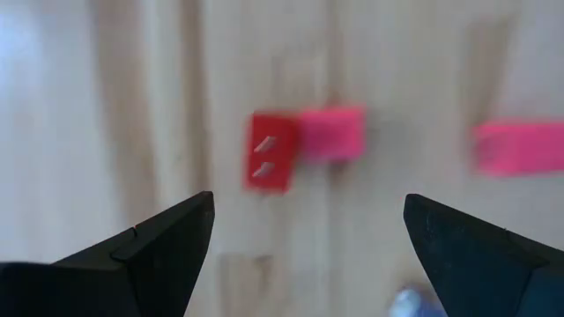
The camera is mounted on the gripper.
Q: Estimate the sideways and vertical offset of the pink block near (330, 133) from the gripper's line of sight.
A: Aiming the tool tip at the pink block near (330, 133) without moving forward requires 1.9 cm to the right and 1.1 cm up.
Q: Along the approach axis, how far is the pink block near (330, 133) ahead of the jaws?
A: In the gripper's forward direction, the gap from the tips to the pink block near (330, 133) measures 7.6 cm.
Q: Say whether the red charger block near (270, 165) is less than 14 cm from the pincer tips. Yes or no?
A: yes
